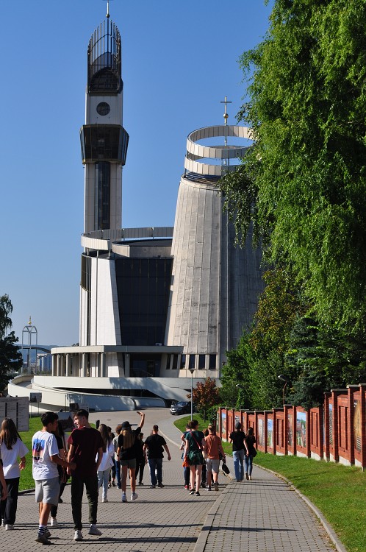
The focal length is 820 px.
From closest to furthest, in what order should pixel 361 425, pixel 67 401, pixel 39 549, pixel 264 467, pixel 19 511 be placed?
pixel 39 549 → pixel 19 511 → pixel 361 425 → pixel 264 467 → pixel 67 401

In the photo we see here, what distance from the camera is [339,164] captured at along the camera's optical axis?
49.3ft

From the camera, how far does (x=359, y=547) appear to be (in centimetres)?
905

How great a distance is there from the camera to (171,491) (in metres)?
18.3

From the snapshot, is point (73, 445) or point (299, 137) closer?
point (73, 445)

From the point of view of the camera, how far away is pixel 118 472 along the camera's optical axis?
19250 millimetres

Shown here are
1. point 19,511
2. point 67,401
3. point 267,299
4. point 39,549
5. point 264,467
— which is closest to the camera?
point 39,549

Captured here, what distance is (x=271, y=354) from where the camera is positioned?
42.9 meters

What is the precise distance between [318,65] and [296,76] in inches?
24.9

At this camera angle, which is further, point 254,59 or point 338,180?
point 254,59

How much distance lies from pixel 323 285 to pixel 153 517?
5.30 metres

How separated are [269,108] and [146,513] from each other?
8.64m

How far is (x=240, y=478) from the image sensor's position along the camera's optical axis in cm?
2002

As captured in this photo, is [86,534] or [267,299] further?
[267,299]

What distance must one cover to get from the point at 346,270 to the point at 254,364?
34613 millimetres

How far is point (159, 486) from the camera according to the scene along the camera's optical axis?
19625 millimetres

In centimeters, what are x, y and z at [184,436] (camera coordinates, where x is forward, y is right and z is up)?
(1781, 2, -347)

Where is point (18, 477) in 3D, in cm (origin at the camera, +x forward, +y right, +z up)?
(1148, -230, -281)

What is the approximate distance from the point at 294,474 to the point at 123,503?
7100mm

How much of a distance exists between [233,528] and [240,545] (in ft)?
4.73

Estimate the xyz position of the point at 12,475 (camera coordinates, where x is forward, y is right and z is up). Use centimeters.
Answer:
(1134, -236, -275)

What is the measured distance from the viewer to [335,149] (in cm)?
1537

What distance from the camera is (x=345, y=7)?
1431 cm
